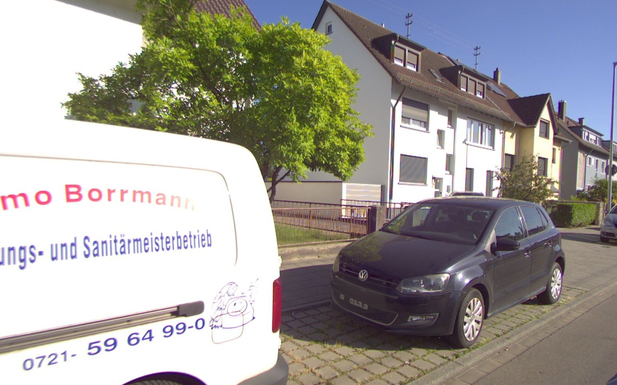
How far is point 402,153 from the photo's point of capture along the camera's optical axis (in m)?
18.5

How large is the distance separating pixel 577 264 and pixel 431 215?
522 centimetres

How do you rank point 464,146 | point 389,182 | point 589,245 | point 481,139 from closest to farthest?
point 589,245, point 389,182, point 464,146, point 481,139

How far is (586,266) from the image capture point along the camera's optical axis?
25.0 ft

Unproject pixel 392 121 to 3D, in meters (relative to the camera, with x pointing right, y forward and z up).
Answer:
(4.00, 17.75, 3.25)

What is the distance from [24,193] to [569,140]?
4528cm

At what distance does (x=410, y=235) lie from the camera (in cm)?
430

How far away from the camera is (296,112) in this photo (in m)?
6.31

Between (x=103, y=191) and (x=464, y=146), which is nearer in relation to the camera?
(x=103, y=191)

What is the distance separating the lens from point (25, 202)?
4.85 feet

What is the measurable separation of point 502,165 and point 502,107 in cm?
370

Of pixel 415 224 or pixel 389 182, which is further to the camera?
pixel 389 182

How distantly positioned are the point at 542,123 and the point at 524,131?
5.05 ft

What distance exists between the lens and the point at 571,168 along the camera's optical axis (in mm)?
37049

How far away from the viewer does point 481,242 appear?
394 centimetres

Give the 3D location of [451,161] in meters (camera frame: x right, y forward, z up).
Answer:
(8.34, 21.74, 1.74)

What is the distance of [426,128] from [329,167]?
36.1ft

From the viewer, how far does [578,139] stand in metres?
36.7

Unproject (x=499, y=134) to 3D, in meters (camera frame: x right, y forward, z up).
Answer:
(12.67, 24.70, 3.71)

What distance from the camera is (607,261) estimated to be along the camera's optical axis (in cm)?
842

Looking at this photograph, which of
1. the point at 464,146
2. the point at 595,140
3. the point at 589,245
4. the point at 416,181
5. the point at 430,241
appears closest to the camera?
the point at 430,241

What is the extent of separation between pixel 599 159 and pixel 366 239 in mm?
47945
